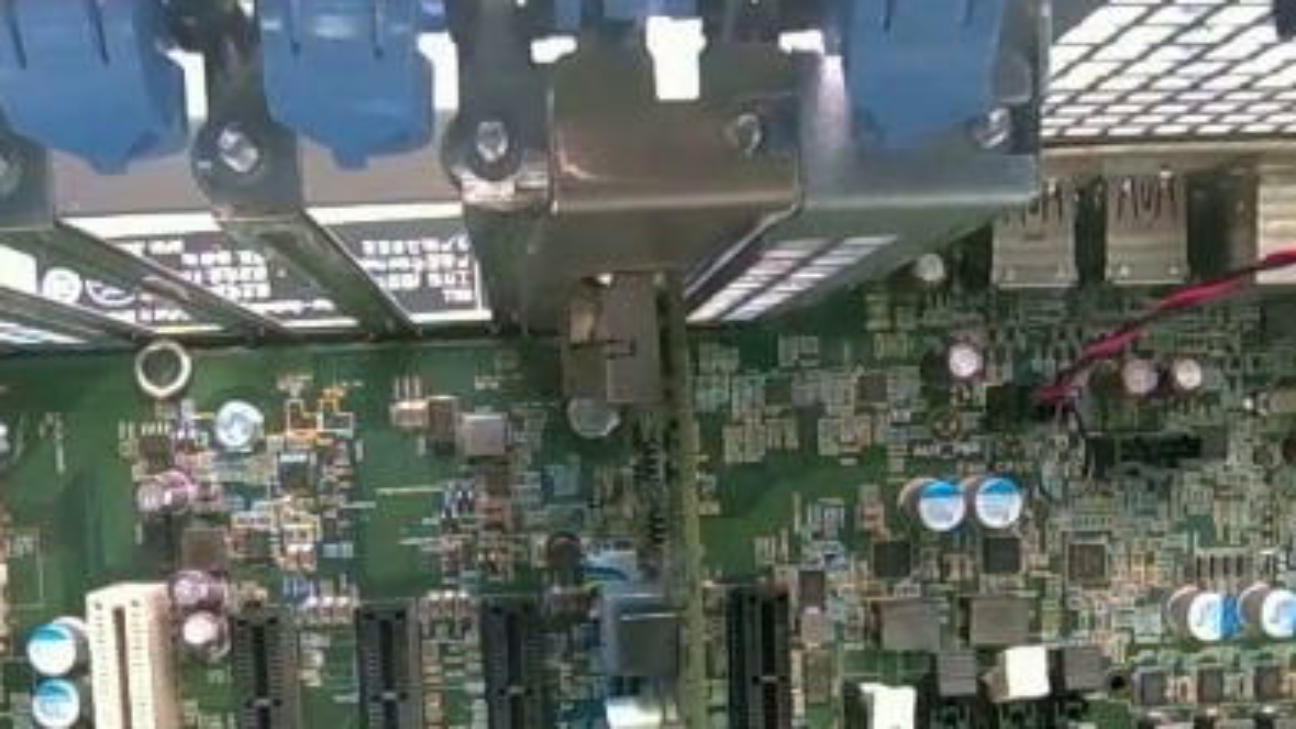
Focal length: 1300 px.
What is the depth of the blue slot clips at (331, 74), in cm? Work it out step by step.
True size ~ 1.2 cm
Edge pixels: (266, 81), (434, 65)
Apparent size = sqrt((434 - 266)**2 + (81 - 65)**2) = 169 px
Depth = focal length * true size / apparent size = 1300 * 1.2 / 169 = 9.2 cm
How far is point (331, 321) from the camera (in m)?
0.20
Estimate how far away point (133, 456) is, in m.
0.21
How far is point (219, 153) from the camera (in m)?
0.10
